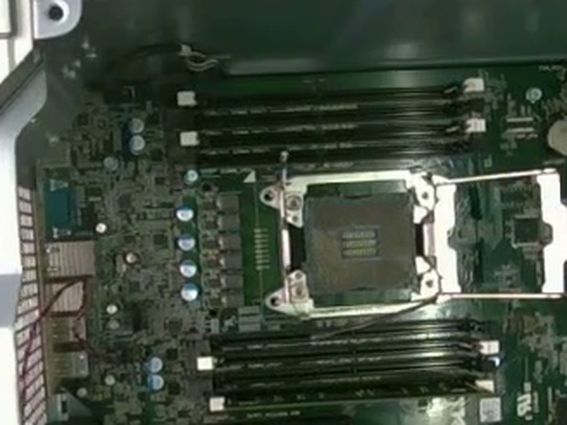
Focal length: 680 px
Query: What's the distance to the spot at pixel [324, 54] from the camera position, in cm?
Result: 33.7 cm, roughly.
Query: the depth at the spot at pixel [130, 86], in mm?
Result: Around 352 mm.
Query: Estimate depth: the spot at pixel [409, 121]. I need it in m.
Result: It's roughly 0.372 m from the lens.
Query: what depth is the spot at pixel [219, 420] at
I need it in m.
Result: Close to 0.351 m.
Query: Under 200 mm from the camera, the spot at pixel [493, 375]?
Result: No
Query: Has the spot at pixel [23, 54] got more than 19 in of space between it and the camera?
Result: No
